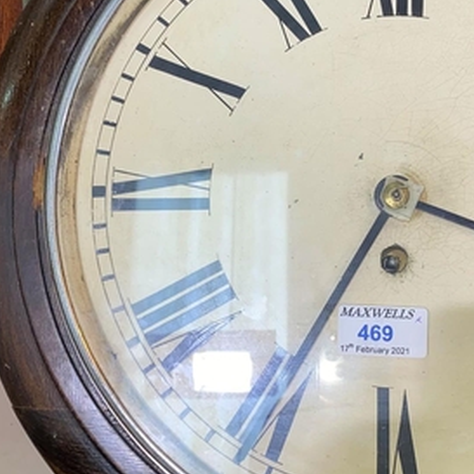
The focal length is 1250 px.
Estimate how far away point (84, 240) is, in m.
0.568
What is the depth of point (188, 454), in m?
0.563
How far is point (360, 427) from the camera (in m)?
0.569
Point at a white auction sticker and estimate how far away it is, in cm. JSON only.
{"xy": [382, 330], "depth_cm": 57.2}
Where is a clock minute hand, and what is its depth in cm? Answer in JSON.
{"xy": [294, 363], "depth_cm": 57.1}
